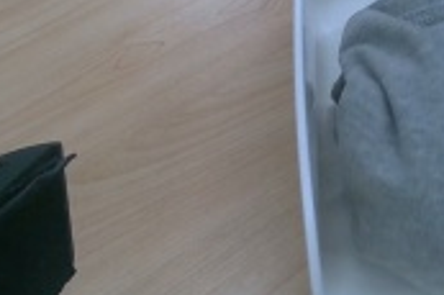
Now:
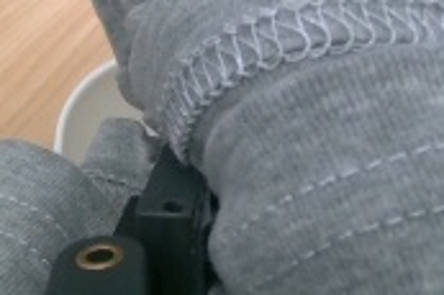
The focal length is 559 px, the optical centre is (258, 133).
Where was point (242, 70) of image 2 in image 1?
out of view
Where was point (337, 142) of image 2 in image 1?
out of view
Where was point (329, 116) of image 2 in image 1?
out of view
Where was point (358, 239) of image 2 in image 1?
out of view
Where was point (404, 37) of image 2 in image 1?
out of view
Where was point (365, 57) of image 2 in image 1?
out of view
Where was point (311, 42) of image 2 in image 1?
out of view
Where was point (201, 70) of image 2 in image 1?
out of view
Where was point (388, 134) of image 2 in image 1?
out of view
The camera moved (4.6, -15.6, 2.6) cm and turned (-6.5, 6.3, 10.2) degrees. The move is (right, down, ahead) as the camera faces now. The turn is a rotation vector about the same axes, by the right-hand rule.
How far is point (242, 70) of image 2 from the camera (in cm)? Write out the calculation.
In image 1: out of view, so can't triangulate
Estimated depth: about 7.1 cm
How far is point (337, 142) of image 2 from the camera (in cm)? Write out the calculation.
In image 1: out of view, so can't triangulate
Estimated depth: about 6.6 cm
